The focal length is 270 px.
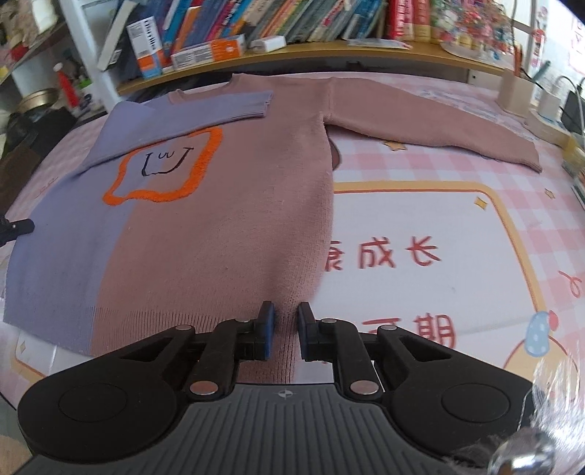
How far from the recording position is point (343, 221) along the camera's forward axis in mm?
208

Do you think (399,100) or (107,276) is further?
(399,100)

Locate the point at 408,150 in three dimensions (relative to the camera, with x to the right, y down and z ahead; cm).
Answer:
(13.0, -9.8, 25.3)

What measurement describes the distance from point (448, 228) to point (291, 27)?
1.584 ft

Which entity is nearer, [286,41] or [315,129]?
[315,129]

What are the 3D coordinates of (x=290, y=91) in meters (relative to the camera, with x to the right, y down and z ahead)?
(0.009, -0.216, 0.343)

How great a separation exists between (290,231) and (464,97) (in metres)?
0.395

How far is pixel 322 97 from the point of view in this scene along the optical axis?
0.318 metres

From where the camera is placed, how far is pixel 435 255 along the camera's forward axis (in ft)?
0.586

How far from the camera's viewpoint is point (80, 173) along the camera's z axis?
32.5cm

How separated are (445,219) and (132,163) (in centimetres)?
35.6

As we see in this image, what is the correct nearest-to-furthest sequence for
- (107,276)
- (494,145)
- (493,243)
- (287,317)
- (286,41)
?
(287,317)
(493,243)
(107,276)
(494,145)
(286,41)

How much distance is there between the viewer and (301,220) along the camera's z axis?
7.94 inches

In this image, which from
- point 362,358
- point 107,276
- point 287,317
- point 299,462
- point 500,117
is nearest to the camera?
point 299,462

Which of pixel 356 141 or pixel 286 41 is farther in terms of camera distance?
pixel 286 41

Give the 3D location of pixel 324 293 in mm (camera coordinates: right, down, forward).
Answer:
(26, 32, 176)

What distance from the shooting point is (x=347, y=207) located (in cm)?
21.6

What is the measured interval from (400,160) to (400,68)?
0.501 metres

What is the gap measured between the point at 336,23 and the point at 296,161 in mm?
399

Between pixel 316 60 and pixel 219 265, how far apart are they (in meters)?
0.656

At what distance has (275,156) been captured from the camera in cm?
25.5

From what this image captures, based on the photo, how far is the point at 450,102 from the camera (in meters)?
0.320

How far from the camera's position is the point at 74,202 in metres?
0.284
